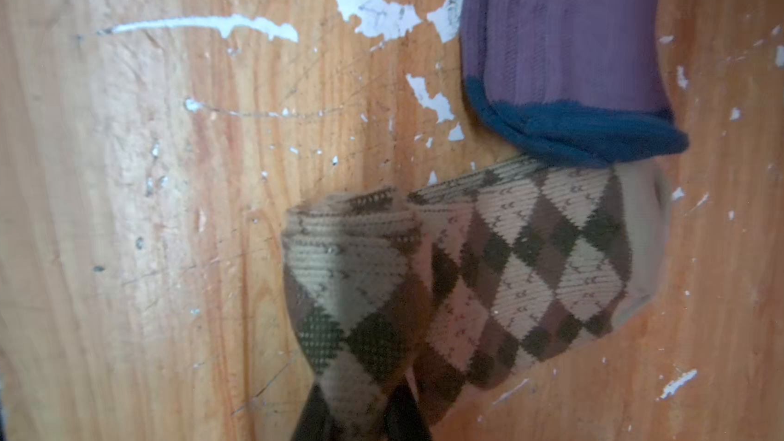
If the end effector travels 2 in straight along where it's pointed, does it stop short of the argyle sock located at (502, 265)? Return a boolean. False
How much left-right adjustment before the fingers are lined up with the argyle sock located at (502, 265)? The off-center distance of the argyle sock located at (502, 265) from the gripper centerline is 0.056 m right.
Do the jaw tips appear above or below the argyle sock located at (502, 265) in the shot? The jaw tips appear below the argyle sock located at (502, 265) in the shot.
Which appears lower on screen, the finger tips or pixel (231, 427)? In the image, pixel (231, 427) appears lower than the finger tips.
